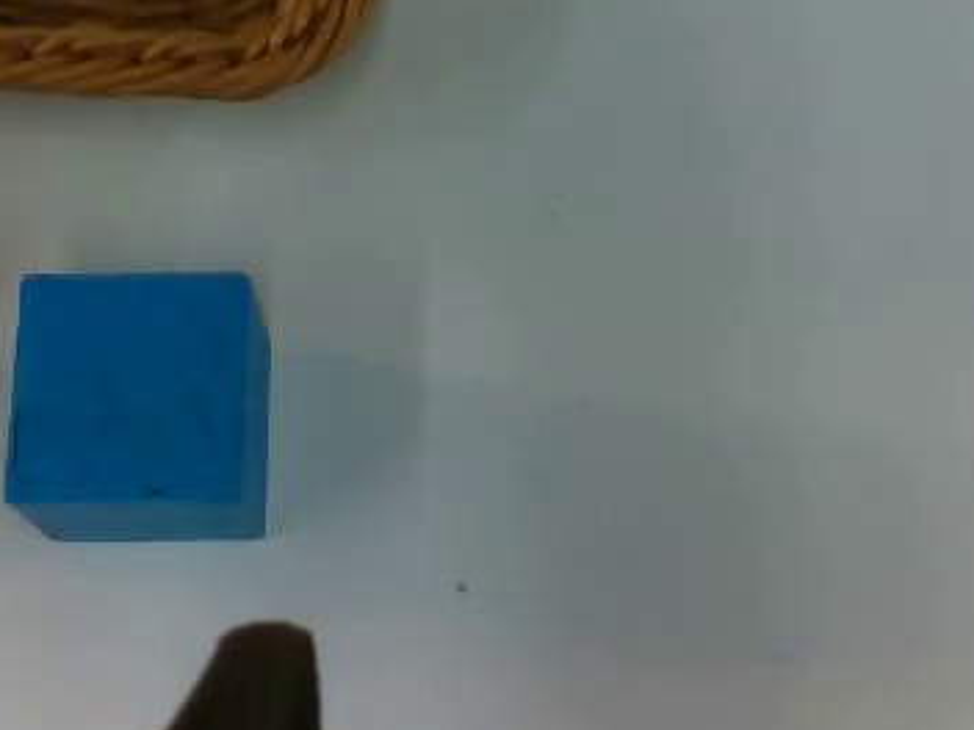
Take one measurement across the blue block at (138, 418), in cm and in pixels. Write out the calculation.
Actual size ≈ 5.9 cm
Edge pixels: (138, 275), (138, 540)
Apparent size = 540 − 275 = 265 px
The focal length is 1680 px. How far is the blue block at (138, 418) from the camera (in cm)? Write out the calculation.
Depth = focal length × actual size ÷ apparent size = 1680 × 5.9 ÷ 265 = 37.4 cm
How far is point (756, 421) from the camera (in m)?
0.396
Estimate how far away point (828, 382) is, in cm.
39.9
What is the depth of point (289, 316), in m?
0.408
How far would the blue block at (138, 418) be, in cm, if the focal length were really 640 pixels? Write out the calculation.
Depth = focal length × actual size ÷ apparent size = 640 × 5.9 ÷ 265 = 14.2 cm
